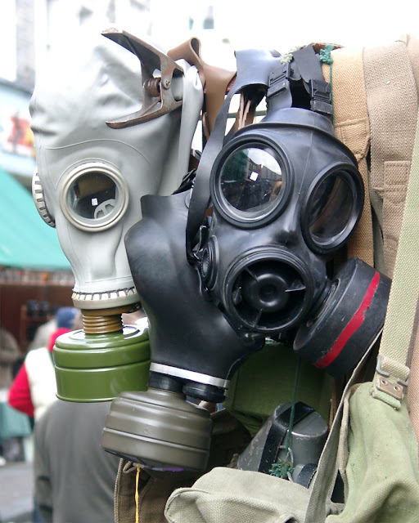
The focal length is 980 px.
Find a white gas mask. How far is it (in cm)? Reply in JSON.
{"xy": [110, 152], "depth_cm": 108.4}
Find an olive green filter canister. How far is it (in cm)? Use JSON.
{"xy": [101, 364], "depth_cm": 110.6}
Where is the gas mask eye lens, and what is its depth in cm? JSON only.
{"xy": [332, 210], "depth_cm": 96.0}
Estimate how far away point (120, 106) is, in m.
1.08
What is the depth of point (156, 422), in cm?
101.8
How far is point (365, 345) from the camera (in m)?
0.95
